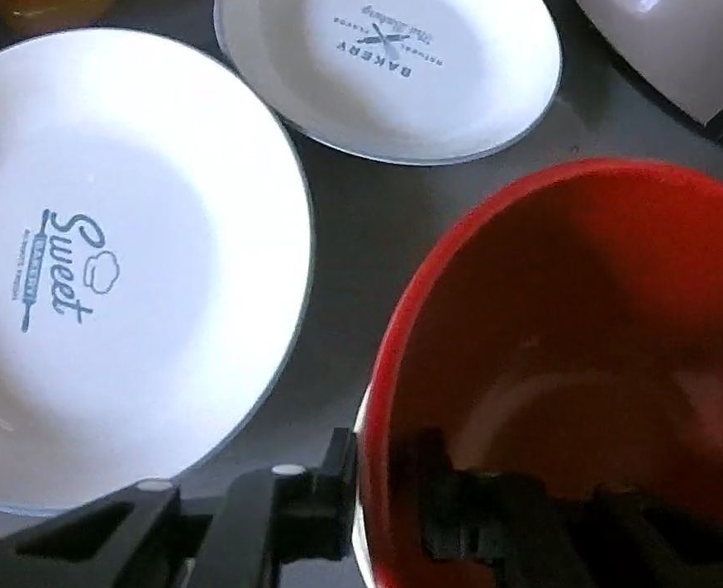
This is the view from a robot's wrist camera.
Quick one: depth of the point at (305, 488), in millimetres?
~98 mm.
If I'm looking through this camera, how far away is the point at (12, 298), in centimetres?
~23.3 cm.
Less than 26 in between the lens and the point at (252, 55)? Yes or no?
Yes.
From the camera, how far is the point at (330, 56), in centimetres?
~29.6 cm.
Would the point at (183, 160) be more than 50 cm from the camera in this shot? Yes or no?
No.
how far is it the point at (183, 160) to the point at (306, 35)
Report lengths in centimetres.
~9.9 cm.
